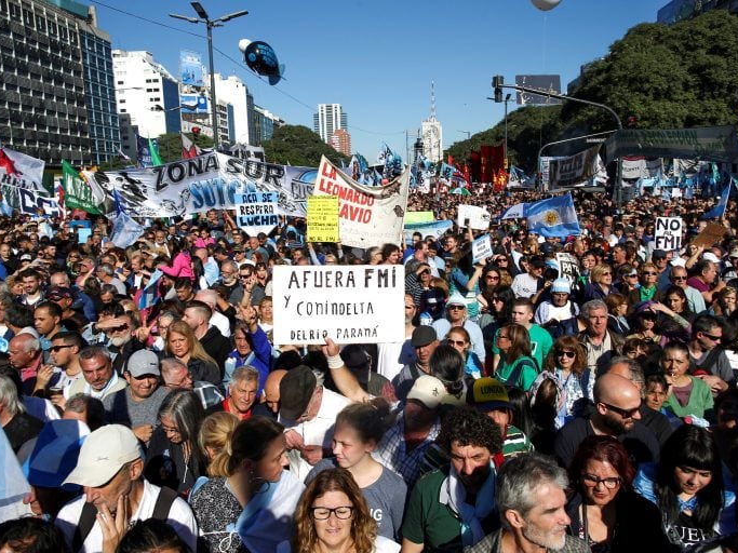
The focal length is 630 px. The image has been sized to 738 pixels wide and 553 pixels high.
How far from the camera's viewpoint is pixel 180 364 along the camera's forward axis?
14.8 feet

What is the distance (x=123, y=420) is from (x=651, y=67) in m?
40.6

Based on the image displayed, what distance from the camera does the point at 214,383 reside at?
5085 millimetres

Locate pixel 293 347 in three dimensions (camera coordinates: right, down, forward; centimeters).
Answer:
(-64, 60, 543)

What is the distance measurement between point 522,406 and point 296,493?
5.14 feet

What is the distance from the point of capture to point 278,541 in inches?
117

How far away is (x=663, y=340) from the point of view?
5449 mm

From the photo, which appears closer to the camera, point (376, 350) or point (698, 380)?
point (698, 380)

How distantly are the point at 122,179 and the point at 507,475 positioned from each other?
35.7 feet

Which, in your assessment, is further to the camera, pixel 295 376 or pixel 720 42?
pixel 720 42

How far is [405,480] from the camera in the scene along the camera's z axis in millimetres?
3416

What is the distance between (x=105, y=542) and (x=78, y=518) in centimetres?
17

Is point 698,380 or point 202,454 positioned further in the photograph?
point 698,380

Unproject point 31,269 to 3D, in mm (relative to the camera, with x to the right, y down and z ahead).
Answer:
(-4209, -88, 8025)

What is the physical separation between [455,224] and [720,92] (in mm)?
31375

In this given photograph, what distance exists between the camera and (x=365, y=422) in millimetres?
3113

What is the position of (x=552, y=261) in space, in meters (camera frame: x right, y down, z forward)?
(2.46, -0.20, 8.43)

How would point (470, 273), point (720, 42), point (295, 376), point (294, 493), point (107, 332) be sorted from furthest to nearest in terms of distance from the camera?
point (720, 42) > point (470, 273) > point (107, 332) > point (295, 376) > point (294, 493)

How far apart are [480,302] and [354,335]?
10.4ft

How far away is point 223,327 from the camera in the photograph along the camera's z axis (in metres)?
6.37

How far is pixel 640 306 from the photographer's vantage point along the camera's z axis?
626 cm

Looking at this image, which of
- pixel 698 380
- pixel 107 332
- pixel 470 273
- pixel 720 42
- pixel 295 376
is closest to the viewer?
pixel 295 376

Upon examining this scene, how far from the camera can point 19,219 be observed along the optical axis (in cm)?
2572
